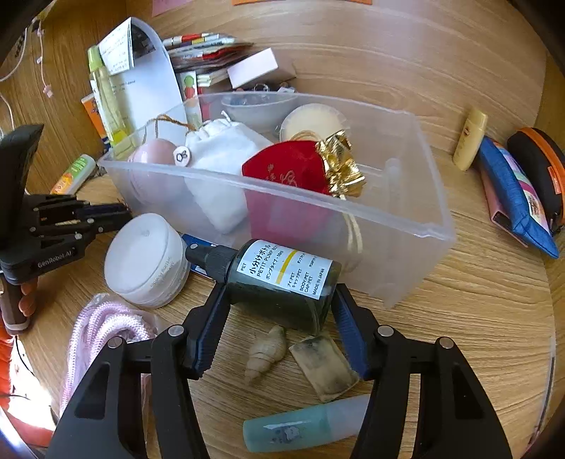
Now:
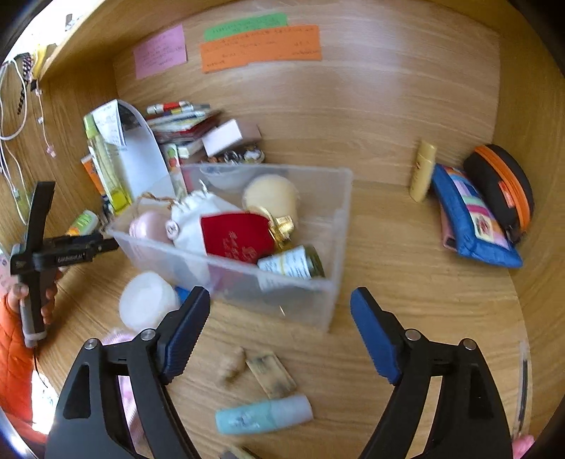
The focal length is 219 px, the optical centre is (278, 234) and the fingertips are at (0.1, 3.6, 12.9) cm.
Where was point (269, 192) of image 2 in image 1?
[319, 121]
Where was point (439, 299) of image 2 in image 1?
[493, 276]
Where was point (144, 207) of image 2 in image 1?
[149, 135]
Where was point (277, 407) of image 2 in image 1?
[334, 412]
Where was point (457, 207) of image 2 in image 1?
[510, 181]
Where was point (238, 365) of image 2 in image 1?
[275, 352]
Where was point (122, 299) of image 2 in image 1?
[109, 251]
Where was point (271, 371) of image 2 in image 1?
[326, 362]
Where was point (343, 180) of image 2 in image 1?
[402, 124]
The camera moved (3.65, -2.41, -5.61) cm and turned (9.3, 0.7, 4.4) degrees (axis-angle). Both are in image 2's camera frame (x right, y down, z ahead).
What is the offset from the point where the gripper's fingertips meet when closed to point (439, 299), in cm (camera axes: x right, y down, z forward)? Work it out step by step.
Match in image 1: (493, 276)
Lens distortion: too large to triangulate
Estimated depth: about 18.1 cm
Right of the camera: about 17.4 cm
Down from the camera: about 7.0 cm
Offset = (right, down, depth) - fingertips = (17.4, 7.0, 18.1) - (0.1, 3.6, 12.9) = (17.3, 3.4, 5.2) cm
Between the fingers? no
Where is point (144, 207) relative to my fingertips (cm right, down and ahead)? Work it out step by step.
Match in image 1: (149, 135)
Lens distortion: too large to triangulate
Estimated depth: about 25.2 cm
Right of the camera: about -18.1 cm
Down from the camera: about -3.7 cm
Offset = (right, down, depth) - fingertips = (-18.1, -3.7, 25.2) - (0.1, 3.6, 12.9) = (-18.2, -7.3, 12.3) cm
Between the fingers? no
